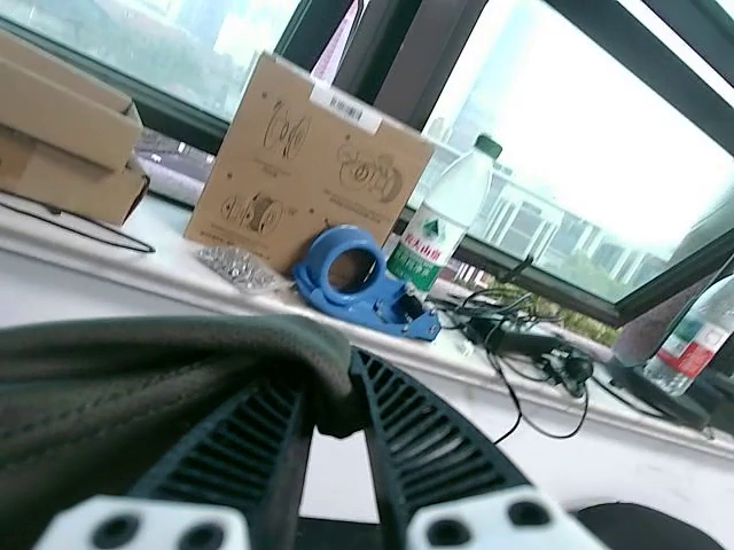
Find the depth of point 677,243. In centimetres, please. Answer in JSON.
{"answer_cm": 95}
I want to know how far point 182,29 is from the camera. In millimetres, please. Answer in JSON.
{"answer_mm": 650}
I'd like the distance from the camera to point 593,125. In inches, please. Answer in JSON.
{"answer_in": 32}
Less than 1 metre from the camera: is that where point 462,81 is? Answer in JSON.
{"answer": true}
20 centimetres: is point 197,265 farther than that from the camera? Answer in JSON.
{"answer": true}
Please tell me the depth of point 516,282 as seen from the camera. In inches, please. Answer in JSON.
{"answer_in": 34}
